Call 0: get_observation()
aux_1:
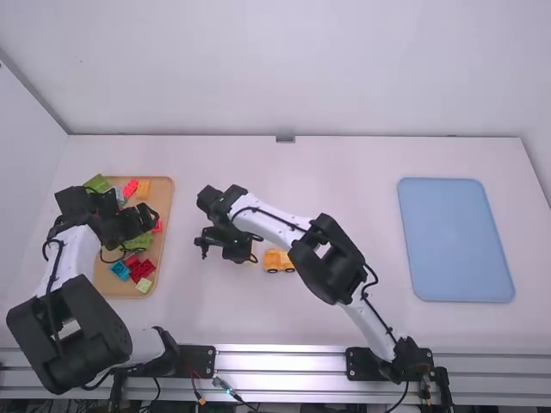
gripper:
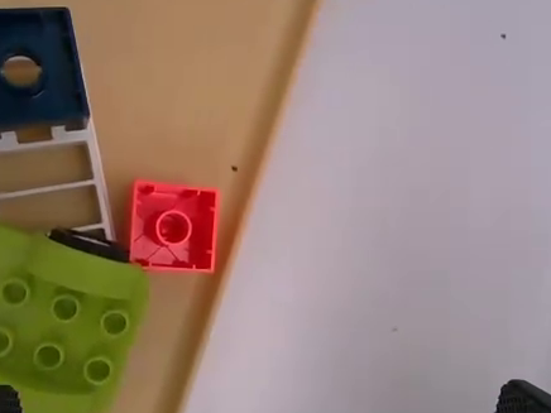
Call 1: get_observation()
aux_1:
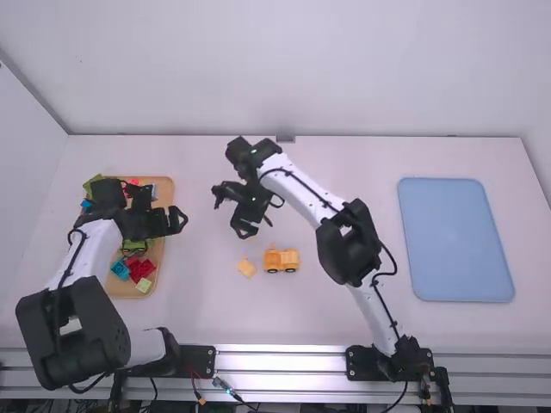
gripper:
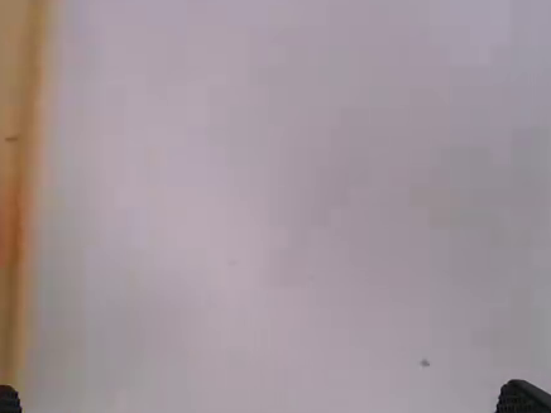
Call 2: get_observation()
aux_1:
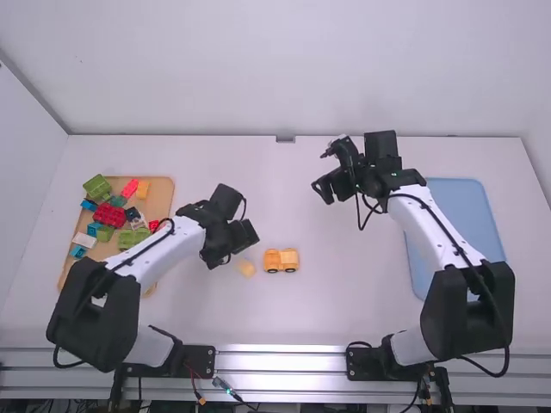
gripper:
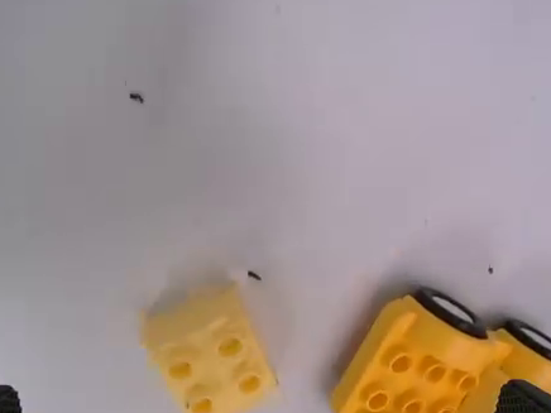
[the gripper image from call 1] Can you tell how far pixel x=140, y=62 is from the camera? It's about 0.199 meters away.
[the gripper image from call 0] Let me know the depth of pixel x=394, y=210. The camera is 0.252 meters from pixel x=394, y=210.
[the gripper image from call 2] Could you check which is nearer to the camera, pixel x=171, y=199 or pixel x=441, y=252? That's pixel x=171, y=199.
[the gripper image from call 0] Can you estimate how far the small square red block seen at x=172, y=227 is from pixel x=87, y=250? About 0.036 meters.
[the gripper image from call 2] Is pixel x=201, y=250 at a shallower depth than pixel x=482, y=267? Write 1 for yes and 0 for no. 1
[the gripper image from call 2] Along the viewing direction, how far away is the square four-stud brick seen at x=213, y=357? Depth: 0.145 meters.
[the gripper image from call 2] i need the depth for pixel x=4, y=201 About 0.136 meters from the camera.
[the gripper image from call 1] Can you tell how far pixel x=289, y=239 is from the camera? It's roughly 0.220 meters from the lens.
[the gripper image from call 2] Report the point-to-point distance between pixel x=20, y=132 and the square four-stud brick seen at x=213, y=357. The distance is about 0.084 meters.
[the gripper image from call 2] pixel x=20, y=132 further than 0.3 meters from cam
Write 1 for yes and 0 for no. 0
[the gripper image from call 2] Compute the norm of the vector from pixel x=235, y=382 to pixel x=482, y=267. ~0.105 meters
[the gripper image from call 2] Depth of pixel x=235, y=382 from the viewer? Maybe 0.148 meters.
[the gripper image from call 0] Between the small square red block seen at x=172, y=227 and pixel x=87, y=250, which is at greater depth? I think the small square red block seen at x=172, y=227.
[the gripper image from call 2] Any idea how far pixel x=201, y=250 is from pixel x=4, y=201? roughly 0.059 meters
